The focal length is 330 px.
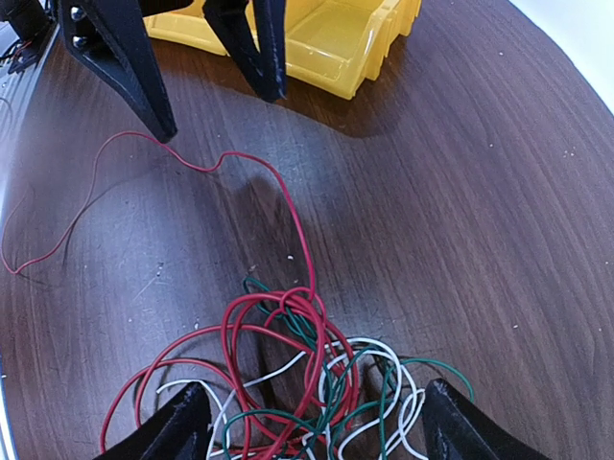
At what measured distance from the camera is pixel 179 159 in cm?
24.0

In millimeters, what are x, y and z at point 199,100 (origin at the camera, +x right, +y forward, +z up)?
(-101, 264, 114)

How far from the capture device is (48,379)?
172mm

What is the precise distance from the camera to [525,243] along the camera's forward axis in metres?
0.209

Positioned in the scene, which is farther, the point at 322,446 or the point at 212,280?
the point at 212,280

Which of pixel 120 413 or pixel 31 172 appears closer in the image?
pixel 120 413

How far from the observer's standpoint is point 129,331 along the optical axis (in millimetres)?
189

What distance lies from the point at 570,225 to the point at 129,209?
0.358 metres

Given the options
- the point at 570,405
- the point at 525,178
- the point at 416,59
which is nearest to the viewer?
the point at 570,405

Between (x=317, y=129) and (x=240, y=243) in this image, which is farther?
(x=317, y=129)

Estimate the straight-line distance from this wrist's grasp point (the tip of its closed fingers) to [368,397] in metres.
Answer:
0.100

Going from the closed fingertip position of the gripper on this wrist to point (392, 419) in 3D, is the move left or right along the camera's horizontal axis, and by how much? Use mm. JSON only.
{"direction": "right", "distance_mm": 47}

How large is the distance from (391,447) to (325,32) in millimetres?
362

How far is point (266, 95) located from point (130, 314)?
167 millimetres

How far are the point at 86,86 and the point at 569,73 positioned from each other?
0.586m

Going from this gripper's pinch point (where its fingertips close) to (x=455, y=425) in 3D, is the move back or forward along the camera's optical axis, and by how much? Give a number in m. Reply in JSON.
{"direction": "back", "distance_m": 0.024}

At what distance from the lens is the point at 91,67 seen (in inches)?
4.18

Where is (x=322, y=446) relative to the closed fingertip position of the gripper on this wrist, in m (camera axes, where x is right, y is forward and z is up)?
(0.005, 0.070, -0.074)

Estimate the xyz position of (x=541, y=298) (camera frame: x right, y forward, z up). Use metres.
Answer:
(0.168, 0.193, -0.052)

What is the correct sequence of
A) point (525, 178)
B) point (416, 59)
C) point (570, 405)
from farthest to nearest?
point (416, 59) → point (525, 178) → point (570, 405)

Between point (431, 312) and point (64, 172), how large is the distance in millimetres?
327

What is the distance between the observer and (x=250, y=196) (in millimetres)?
226

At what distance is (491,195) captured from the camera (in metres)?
0.225

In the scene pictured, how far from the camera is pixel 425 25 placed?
0.309m

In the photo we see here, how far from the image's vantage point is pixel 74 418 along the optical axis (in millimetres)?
162

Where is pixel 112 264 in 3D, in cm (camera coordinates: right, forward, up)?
(-14.6, 20.7, -2.7)

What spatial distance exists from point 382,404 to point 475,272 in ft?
0.352
